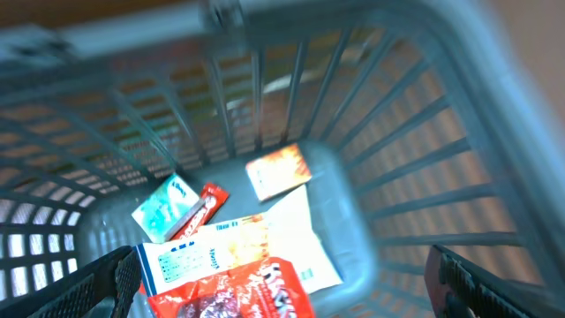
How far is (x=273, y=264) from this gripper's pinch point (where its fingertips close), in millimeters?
244

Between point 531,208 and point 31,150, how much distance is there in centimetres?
36.6

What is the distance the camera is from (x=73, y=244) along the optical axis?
34.3 centimetres

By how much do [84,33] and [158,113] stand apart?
0.088m

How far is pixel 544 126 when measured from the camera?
0.172m

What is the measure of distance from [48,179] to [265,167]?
23.2cm

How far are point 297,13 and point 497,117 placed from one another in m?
0.146

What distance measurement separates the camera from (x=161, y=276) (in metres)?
0.327

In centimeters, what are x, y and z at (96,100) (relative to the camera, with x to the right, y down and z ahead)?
(-13.3, -4.3, 20.2)

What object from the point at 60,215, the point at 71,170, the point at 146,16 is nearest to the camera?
the point at 146,16

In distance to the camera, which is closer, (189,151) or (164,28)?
(164,28)

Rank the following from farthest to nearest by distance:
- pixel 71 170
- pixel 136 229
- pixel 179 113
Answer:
pixel 136 229 > pixel 71 170 > pixel 179 113

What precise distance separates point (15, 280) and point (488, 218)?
40.3cm

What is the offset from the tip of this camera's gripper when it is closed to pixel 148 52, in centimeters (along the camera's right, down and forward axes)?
(-8.2, -10.0, 8.2)

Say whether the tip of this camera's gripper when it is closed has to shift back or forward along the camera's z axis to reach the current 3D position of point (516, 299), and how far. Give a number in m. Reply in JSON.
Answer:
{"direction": "back", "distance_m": 0.034}

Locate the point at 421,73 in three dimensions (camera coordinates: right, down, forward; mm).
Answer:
(109, -68, 224)

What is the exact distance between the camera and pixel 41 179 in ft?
0.897

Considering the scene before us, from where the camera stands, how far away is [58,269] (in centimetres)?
31.0

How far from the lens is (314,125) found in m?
0.375

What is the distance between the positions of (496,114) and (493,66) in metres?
0.031

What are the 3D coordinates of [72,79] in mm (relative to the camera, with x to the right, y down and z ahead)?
(-131, -50, 176)

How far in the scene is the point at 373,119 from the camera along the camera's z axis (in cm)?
30.0

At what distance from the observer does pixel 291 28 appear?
19.7 centimetres

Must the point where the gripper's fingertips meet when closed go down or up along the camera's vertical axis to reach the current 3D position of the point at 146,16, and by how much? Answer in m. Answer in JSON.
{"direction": "up", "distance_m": 0.119}

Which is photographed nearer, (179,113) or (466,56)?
(466,56)

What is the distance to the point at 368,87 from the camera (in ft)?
0.915
